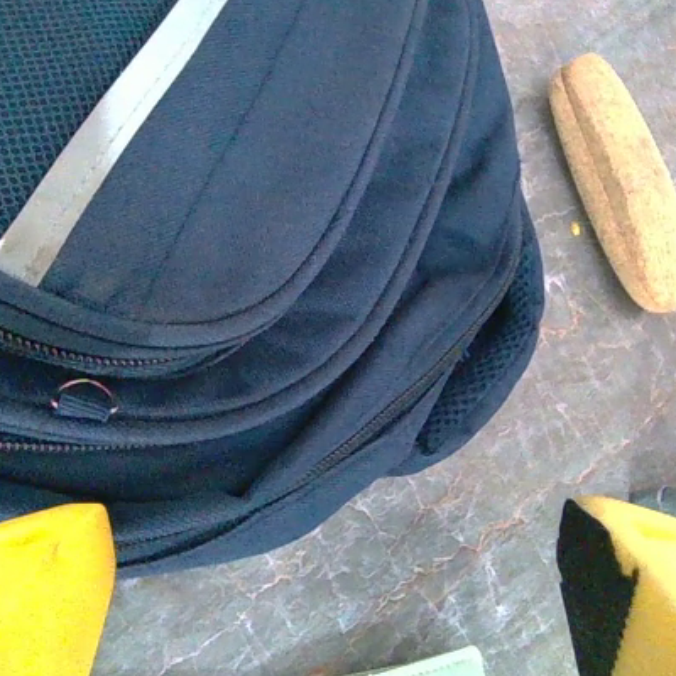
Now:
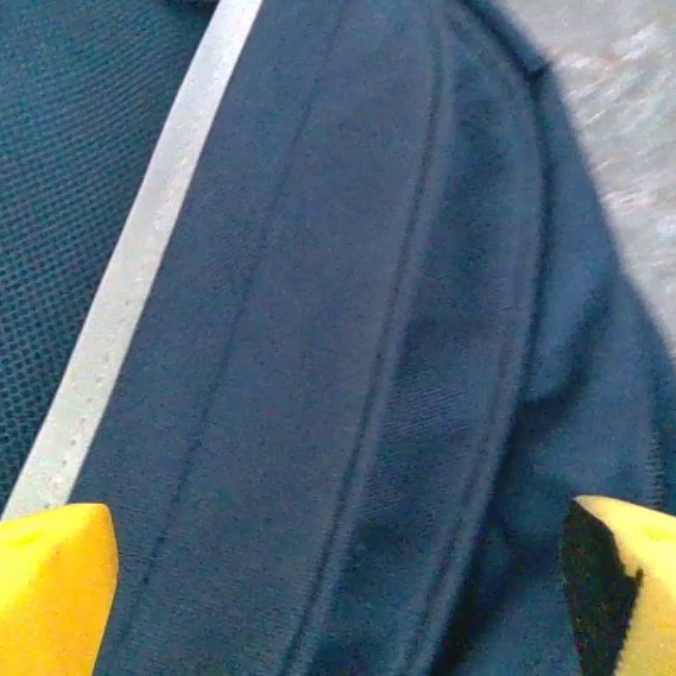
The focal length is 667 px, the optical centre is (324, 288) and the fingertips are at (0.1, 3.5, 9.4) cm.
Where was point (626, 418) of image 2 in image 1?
[507, 194]
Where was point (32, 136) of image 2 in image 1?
out of view
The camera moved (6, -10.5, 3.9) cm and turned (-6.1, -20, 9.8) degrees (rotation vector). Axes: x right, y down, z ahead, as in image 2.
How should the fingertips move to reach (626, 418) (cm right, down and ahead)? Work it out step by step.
In image 1: (507, 194)
Lens distortion: small
Without the rotation = (507, 194) rotated by (6.1, 20, -9.8) degrees = (774, 37)
Parallax in y = 37 − 418 = -381 px
Pixels from centre = 37 − 288 = -251 px
Depth = (focal length × move down − pixels from centre × move ahead) ÷ parallax = (667 × (-10.5) − (-251) × 3.9) ÷ (-381) = (-7003.5 − (-978.9)) ÷ (-381) = -6024.6 ÷ (-381) = 15.8 cm
Right of the camera = (x − centre x) × depth ÷ focal length = (626 − 324) × 15.8 ÷ 667 = 7.2 cm
Down from the camera = (y − centre y) × depth ÷ focal length = (418 − 288) × 15.8 ÷ 667 = 3.1 cm
From the fingertips = (right, down, depth) − fingertips = (7.2, 3.1, 15.8) − (0.1, 3.5, 9.4) = (7.1, -0.4, 6.4) cm
If I closed now, would that point be between the fingertips? no
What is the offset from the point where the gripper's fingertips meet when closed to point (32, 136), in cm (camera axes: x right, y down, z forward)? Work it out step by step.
In image 1: out of view, so can't triangulate
Depth ≈ 14.8 cm
Right of the camera = (x − centre x) × depth ÷ focal length = (32 − 324) × 14.8 ÷ 667 = -6.5 cm
Down from the camera = (y − centre y) × depth ÷ focal length = (136 − 288) × 14.8 ÷ 667 = -3.4 cm
From the fingertips = (right, down, depth) − fingertips = (-6.5, -3.4, 14.8) − (0.1, 3.5, 9.4) = (-6.6, -6.9, 5.4) cm
If I closed now, would that point be between the fingertips? no
